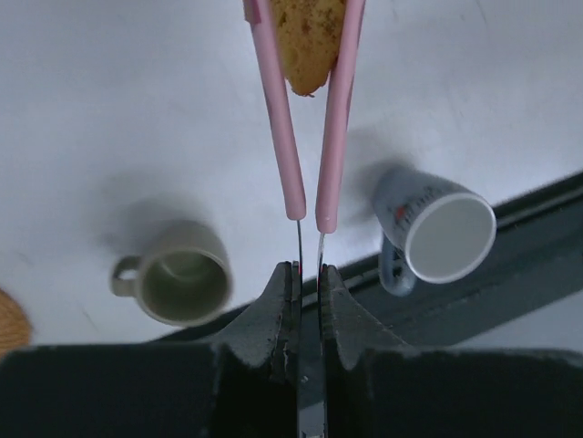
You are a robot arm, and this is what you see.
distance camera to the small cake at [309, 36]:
101 mm.
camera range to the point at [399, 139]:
315 mm.
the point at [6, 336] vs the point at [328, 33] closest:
The point at [328, 33].
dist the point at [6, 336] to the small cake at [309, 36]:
342 mm.
